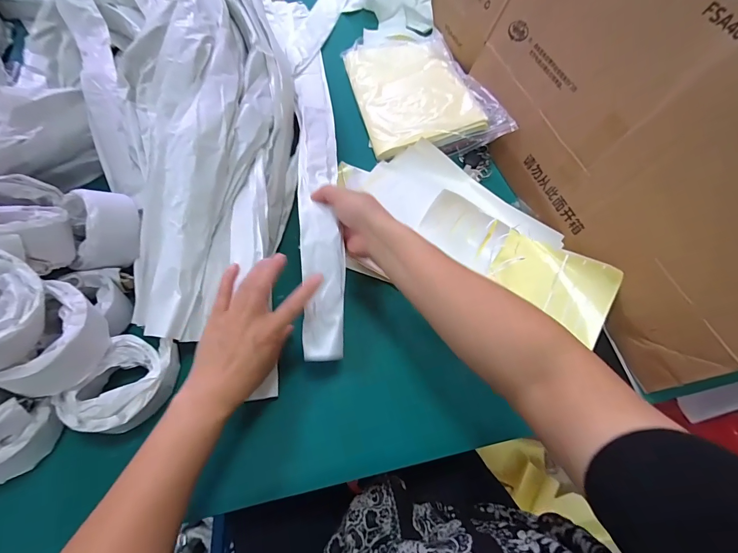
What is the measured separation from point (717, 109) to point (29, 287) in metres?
0.690

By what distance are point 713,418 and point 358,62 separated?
3.408 ft

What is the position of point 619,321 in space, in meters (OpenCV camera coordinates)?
(0.331, 0.059, 0.459)

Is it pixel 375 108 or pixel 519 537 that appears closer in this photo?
pixel 519 537

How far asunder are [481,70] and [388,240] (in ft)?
1.519

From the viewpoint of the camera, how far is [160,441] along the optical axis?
0.283 metres

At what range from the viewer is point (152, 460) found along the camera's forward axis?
0.896 ft

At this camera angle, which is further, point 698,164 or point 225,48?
point 225,48

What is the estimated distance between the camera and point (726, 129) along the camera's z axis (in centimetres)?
36.0

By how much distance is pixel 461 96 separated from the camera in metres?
0.607

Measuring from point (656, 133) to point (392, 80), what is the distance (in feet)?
1.391

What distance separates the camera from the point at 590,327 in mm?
445

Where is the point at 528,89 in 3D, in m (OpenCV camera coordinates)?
(0.246, -0.288, 0.535)

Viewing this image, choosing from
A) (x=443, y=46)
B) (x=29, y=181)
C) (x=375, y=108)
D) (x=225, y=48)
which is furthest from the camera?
(x=443, y=46)

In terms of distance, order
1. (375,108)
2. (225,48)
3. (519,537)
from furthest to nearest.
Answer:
(375,108) > (225,48) > (519,537)

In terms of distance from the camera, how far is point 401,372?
1.454ft

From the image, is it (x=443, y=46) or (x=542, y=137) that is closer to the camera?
(x=542, y=137)

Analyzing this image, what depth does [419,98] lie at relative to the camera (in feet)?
2.034

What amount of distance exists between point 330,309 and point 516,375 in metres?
0.196

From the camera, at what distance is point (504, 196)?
579mm

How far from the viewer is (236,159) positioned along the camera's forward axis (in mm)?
446

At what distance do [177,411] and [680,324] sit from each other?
1.744 feet

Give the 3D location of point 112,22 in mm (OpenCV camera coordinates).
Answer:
(-432, -427, 585)
